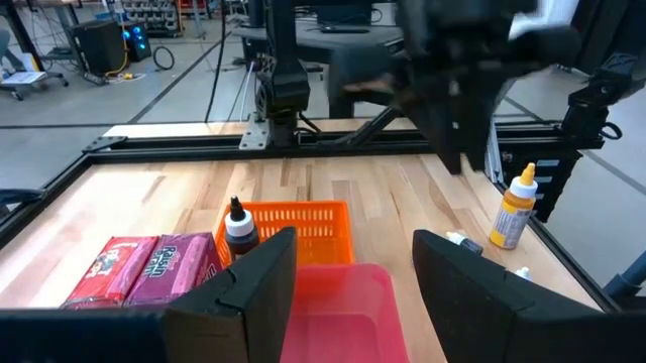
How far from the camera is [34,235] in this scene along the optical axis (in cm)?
45.0

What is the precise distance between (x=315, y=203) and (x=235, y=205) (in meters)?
0.117

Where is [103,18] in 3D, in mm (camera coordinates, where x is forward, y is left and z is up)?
(3790, 2606, 1948)

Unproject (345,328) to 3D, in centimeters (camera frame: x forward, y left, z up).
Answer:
(33.4, -2.0, -14.7)

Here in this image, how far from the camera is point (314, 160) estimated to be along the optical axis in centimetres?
62.1

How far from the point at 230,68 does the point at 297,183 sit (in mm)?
3791

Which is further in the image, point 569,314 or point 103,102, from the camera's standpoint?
point 103,102

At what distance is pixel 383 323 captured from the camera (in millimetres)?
313

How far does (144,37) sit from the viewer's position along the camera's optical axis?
403.4 centimetres

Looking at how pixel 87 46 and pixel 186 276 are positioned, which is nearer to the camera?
pixel 186 276

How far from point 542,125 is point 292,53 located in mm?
555

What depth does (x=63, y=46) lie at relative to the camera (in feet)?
12.036

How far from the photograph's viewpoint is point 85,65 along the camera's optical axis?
140.97 inches

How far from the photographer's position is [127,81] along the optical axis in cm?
364.3

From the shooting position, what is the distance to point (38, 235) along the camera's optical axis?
0.450 m

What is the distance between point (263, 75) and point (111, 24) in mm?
4139

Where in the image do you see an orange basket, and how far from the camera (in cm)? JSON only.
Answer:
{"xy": [321, 242], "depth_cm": 43.3}

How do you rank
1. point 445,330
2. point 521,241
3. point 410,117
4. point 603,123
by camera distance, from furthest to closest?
point 603,123, point 521,241, point 410,117, point 445,330
